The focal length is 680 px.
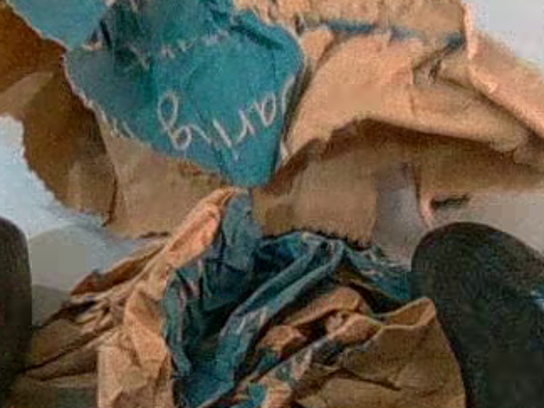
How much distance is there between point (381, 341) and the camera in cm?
8.5

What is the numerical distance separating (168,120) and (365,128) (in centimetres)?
3.3

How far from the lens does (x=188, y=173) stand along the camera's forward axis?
0.12 meters

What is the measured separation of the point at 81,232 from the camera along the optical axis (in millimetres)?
109

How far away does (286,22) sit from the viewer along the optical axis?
0.12 meters

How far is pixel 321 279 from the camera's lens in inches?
3.76

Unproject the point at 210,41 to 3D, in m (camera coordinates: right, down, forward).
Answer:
(-0.010, -0.027, 0.115)

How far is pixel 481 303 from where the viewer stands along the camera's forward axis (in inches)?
3.36

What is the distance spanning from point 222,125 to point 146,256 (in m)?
0.03

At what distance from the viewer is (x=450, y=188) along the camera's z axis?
0.397 feet

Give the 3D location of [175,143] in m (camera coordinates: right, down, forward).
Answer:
(-0.016, -0.010, 0.111)

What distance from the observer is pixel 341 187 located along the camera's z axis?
0.395ft

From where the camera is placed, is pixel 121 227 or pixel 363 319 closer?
pixel 363 319

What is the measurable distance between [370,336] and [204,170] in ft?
0.14

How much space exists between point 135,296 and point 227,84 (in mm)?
48

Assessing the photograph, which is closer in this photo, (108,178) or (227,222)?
(227,222)

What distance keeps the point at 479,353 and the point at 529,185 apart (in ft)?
0.14

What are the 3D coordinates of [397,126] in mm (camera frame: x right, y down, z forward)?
(20, -12, 114)

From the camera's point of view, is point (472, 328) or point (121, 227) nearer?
point (472, 328)

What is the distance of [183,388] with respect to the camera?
0.08 metres

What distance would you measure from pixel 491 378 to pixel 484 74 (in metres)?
0.05
